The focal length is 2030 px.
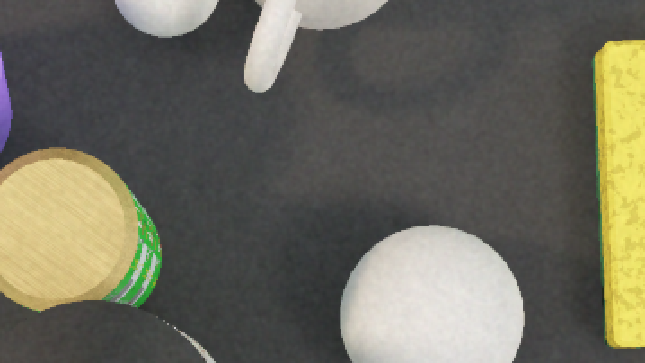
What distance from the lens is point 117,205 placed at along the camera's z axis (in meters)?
0.644

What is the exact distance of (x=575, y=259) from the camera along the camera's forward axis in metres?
0.780

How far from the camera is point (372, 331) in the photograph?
0.718m

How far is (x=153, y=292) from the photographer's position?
77.5 cm
